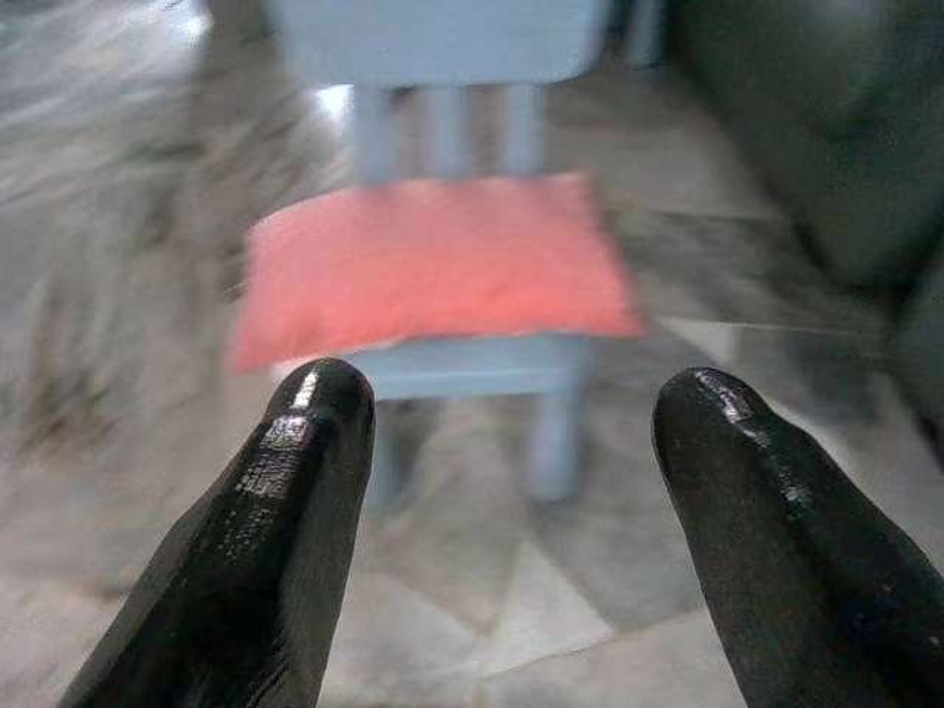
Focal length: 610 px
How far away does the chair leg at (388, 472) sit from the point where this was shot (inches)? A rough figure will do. 31in.
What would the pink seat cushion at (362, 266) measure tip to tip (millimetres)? 380mm.
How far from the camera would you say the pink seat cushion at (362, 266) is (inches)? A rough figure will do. 24in.
